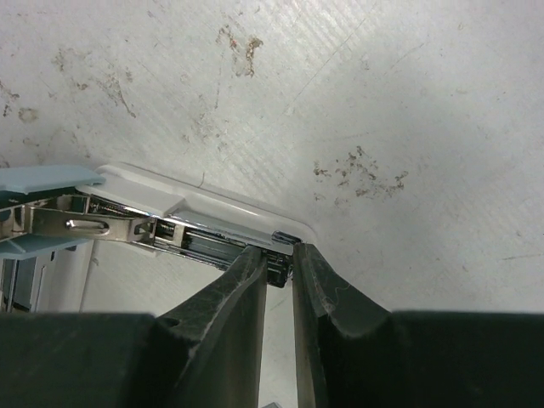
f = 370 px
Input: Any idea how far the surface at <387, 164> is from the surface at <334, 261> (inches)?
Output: 2.0 in.
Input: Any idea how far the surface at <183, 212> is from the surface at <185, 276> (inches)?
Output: 1.5 in.
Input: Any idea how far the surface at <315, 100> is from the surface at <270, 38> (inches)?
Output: 1.2 in.
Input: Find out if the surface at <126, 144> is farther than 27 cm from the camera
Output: No.
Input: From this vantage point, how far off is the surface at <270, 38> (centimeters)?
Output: 14.3 cm.
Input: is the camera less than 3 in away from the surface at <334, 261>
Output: No.
